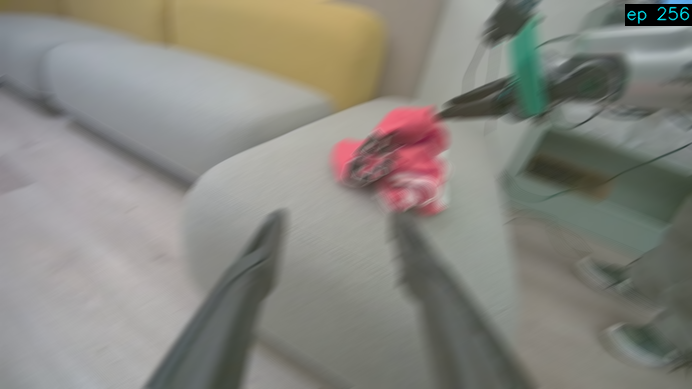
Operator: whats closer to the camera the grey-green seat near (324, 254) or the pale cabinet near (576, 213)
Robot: The grey-green seat
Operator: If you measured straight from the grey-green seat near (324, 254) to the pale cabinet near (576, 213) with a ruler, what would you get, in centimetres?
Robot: 141.1 centimeters
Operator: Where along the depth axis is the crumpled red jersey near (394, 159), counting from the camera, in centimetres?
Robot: 39.9 centimeters
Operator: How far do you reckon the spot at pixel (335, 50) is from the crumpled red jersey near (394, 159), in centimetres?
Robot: 87.1 centimeters
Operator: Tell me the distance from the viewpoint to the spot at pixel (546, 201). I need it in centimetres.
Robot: 125.3 centimeters
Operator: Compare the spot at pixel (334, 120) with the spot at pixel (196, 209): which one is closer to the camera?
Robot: The spot at pixel (196, 209)
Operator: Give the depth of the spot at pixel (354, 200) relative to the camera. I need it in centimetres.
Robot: 42.1 centimeters
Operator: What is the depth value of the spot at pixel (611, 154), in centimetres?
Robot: 112.6 centimeters
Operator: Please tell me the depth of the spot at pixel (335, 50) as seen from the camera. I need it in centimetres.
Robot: 109.1 centimeters
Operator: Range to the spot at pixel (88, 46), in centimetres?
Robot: 101.8 centimeters
